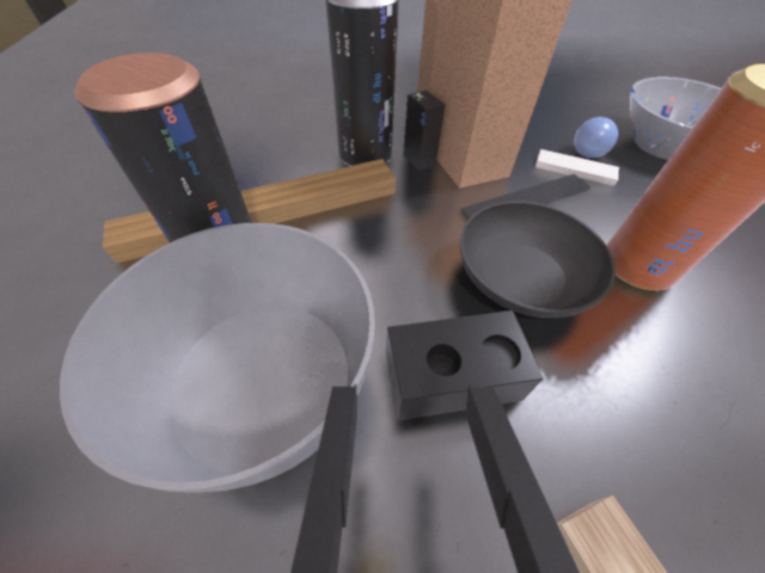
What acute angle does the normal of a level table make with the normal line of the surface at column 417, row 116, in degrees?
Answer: 90
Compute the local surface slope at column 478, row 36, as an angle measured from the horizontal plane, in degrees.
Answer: 90
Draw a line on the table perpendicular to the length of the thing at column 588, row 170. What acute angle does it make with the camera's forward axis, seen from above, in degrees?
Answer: 23
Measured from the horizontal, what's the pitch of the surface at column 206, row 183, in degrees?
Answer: 90
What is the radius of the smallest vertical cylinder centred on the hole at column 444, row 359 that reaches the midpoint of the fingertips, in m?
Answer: 0.047
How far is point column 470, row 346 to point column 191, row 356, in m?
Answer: 0.167
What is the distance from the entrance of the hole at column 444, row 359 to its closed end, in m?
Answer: 0.013
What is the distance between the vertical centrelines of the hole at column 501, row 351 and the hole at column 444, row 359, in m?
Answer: 0.032
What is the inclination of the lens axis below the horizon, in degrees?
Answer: 53
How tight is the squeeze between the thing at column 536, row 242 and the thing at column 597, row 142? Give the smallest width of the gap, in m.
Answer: 0.125
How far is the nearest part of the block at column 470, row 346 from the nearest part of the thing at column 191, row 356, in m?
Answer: 0.014
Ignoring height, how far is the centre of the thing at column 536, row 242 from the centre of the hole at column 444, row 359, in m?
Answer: 0.112
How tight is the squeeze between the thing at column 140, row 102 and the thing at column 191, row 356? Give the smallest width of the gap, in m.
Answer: 0.009
